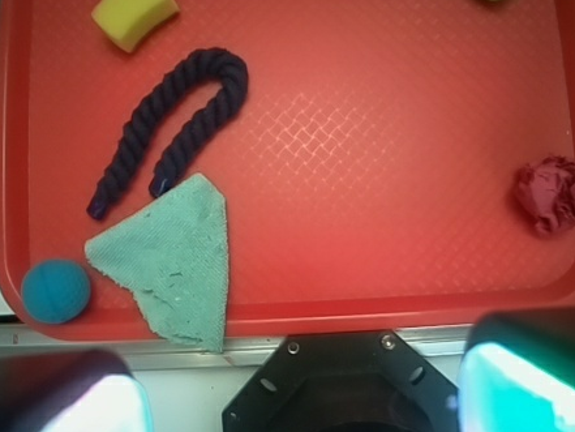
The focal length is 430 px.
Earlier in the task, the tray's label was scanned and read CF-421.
Question: how far away is the red paper at [560, 195] from the camera in this shot
[cm]
Answer: 27.7 centimeters.

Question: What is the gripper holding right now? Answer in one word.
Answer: Nothing

Question: The tray at [372, 102] closer than 20 centimeters to the lens? (Y/N)
Answer: N.

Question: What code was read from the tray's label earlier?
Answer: The code read from the label was CF-421.

Question: Along the viewing direction, how far away is the surface at [207, 294]? [cm]
Answer: 28.5 centimeters.

Question: i need the depth for the surface at [235, 65]
[cm]
Answer: 30.5 centimeters.

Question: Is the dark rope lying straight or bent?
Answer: Bent into a U shape

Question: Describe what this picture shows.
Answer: A robot's gripper is over the edge of a red tray that holds a dark rope, a green cloth, a blue ball, a crumpled reddish item and a yellow piece.

